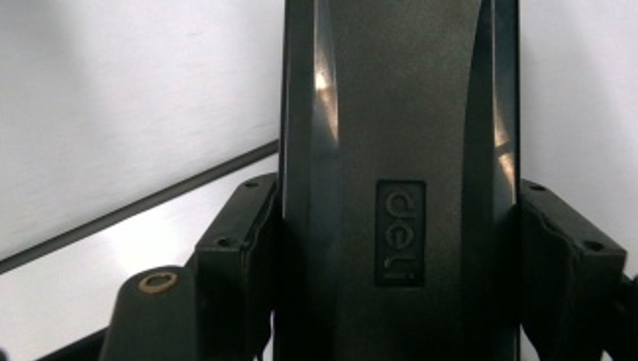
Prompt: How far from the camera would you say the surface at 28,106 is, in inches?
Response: 4.6

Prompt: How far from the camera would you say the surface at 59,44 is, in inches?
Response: 4.7

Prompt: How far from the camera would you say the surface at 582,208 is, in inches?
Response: 4.5

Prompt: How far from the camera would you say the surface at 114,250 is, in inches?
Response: 4.4

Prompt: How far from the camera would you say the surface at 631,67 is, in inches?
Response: 4.6

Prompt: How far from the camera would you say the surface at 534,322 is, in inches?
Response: 2.8

